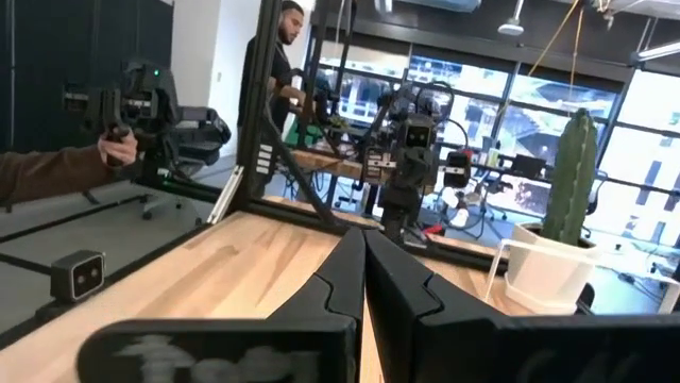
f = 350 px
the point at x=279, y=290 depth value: 53 cm
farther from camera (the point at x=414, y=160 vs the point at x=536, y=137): the point at x=536, y=137
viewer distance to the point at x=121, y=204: 293 cm
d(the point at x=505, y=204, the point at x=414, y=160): 393 cm
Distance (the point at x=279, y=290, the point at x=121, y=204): 298 cm
